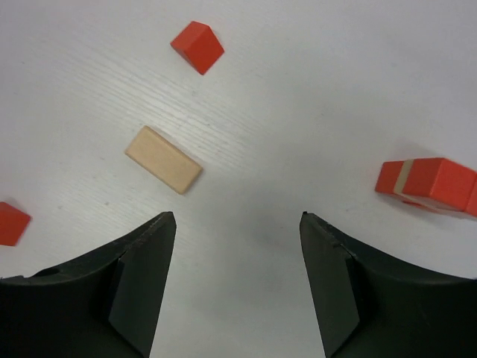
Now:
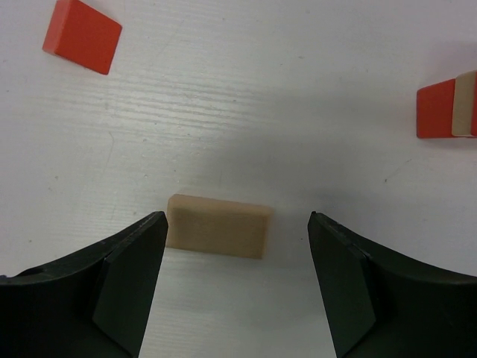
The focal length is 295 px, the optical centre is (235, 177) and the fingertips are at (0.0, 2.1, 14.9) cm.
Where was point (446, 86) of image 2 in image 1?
[398, 164]
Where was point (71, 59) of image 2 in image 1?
[190, 58]
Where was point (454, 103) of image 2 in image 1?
[399, 174]
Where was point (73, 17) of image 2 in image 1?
[203, 36]
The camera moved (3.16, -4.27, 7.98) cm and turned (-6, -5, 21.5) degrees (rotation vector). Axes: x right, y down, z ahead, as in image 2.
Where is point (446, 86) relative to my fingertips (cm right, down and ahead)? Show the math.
In image 1: (398, 164)
Lens distortion: small
Without the rotation = (398, 164) rotated by (6, 5, -21.5) degrees = (413, 63)
Disparity in x = 413 - 446 = -33 px
Pixels from centre = 413 - 235 = 178 px
Depth = (focal length * move right - pixels from centre * move ahead) / disparity = (295 * 3.16 - 178 * 7.98) / (-33) = (932.2 - 1420.44) / (-33) = -488.24 / (-33) = 14.8 cm
Right of the camera ≈ 10.8 cm
Down from the camera ≈ -4.6 cm
Offset = (right, down, depth) - fingertips = (10.8, -4.6, 14.8) - (0.0, 2.1, 14.9) = (10.8, -6.7, -0.1) cm
Between the fingers? no
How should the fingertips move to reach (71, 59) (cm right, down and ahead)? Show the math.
In image 1: (190, 58)
Lens distortion: small
Without the rotation = (190, 58) rotated by (6, 5, -21.5) degrees = (167, 45)
Disparity in x = 167 - 71 = 96 px
Pixels from centre = 167 - 235 = -68 px
Depth = (focal length * move right - pixels from centre * move ahead) / disparity = (295 * 3.16 - (-68) * 7.98) / 96 = (932.2 - (-542.64)) / 96 = 1474.84 / 96 = 15.4 cm
Right of the camera ≈ -8.7 cm
Down from the camera ≈ -6.3 cm
Offset = (right, down, depth) - fingertips = (-8.7, -6.3, 15.4) - (0.0, 2.1, 14.9) = (-8.7, -8.4, 0.5) cm
Between the fingers? no
